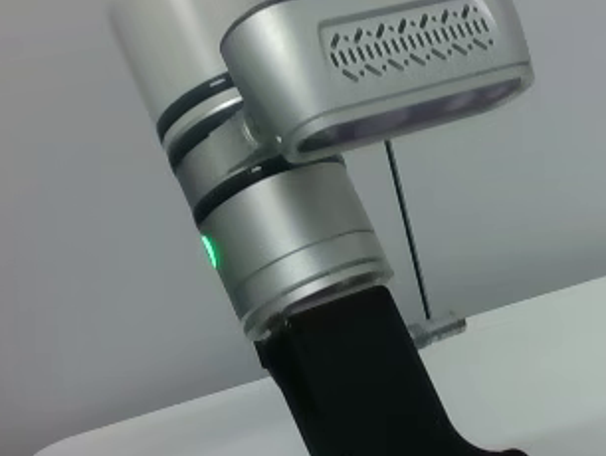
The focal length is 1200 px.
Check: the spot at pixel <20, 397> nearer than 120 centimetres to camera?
yes

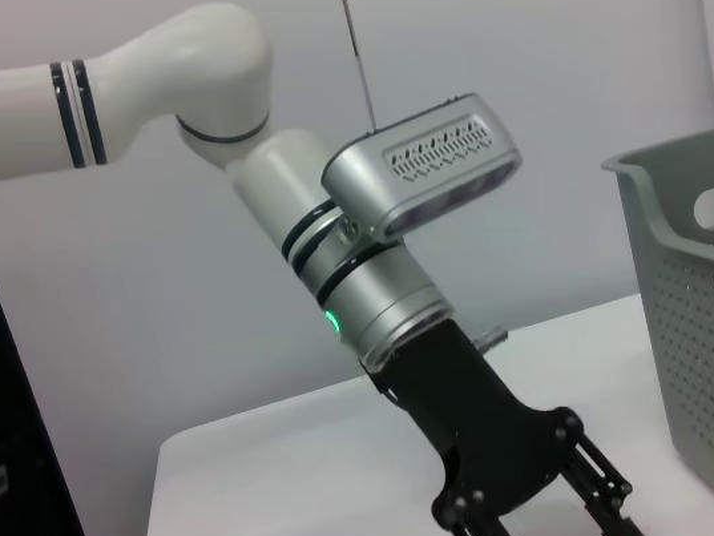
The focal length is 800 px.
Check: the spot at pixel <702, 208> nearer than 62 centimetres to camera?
no

